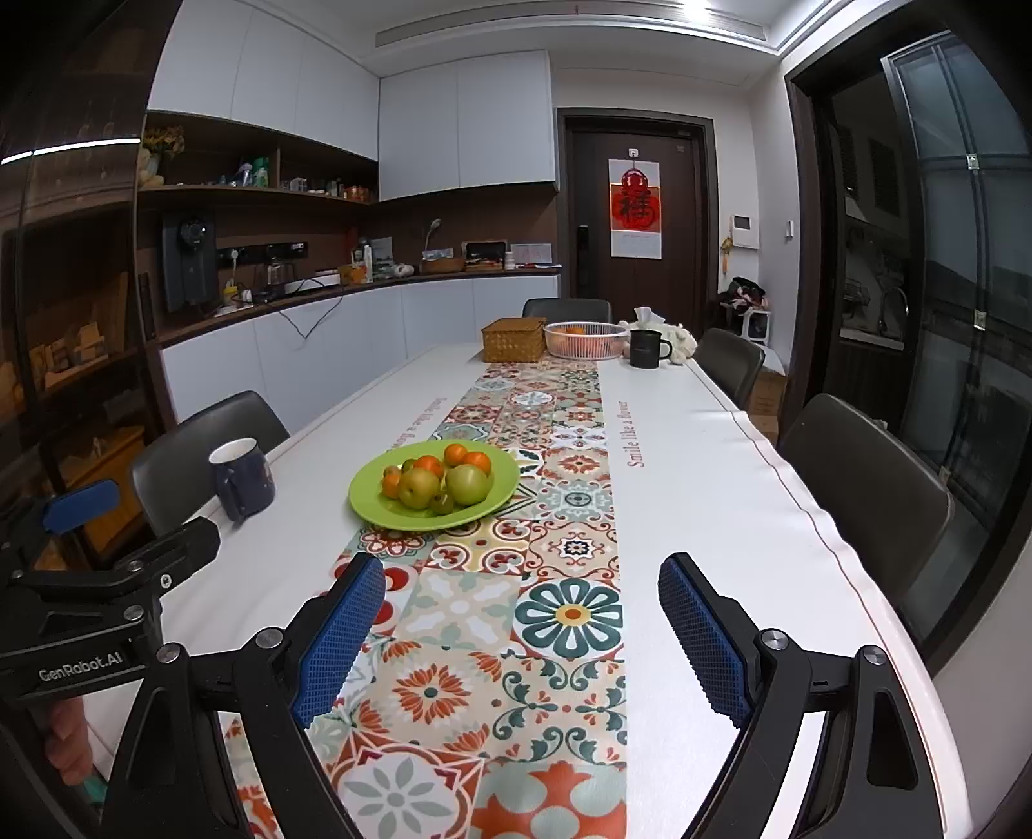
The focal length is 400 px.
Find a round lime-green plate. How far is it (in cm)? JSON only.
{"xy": [381, 511], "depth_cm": 44.2}
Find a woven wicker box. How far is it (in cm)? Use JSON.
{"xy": [510, 339], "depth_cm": 107.4}
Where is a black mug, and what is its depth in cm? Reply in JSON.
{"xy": [245, 488], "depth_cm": 43.0}
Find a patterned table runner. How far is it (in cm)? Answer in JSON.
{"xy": [478, 717], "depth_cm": 22.9}
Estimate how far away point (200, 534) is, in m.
0.11
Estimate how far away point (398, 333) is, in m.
2.08
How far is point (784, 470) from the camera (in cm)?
50.0
